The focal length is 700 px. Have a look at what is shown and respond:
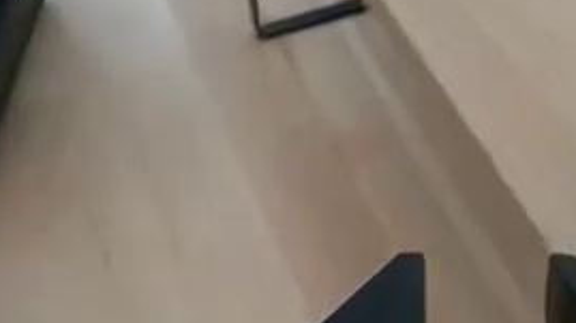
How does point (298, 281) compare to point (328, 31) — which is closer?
point (298, 281)

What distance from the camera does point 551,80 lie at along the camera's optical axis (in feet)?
0.58

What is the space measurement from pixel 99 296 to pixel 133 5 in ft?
0.60

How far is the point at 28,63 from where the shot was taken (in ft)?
1.32

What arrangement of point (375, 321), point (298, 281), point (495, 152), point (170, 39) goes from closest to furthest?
point (375, 321)
point (495, 152)
point (298, 281)
point (170, 39)

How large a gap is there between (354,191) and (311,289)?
0.187 feet

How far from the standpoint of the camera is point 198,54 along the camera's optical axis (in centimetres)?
40.4

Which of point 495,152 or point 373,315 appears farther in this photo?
point 495,152

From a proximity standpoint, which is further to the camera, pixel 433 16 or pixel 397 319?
pixel 433 16

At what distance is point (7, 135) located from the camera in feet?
1.23

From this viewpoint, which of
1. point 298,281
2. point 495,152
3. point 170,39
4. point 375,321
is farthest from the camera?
point 170,39

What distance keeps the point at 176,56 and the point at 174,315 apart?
0.505 feet

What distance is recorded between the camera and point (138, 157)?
36.3 cm

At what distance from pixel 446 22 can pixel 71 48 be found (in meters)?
0.27

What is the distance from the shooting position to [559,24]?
192 millimetres

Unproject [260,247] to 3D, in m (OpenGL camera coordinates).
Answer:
(-0.011, -0.040, -0.331)

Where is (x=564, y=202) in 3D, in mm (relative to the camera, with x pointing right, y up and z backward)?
(65, -9, -155)

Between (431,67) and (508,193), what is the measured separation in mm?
43

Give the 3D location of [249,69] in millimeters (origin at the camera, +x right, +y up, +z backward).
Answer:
(-19, 50, -396)

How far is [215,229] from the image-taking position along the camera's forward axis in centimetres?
33.7

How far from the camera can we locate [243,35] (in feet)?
1.35

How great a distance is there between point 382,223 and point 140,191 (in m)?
0.12

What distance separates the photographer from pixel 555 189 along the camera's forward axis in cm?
15.7
